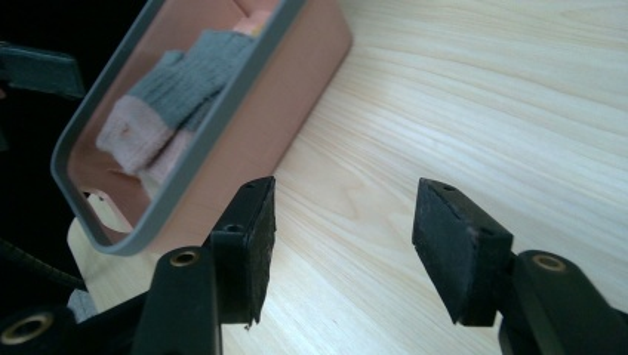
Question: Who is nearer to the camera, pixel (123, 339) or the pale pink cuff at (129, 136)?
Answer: pixel (123, 339)

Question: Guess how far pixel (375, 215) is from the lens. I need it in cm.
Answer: 22.4

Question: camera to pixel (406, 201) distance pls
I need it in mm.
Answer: 216

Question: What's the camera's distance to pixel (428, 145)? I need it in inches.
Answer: 8.7

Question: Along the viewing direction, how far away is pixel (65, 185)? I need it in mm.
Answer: 284

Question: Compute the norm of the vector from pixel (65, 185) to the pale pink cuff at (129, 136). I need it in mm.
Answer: 88

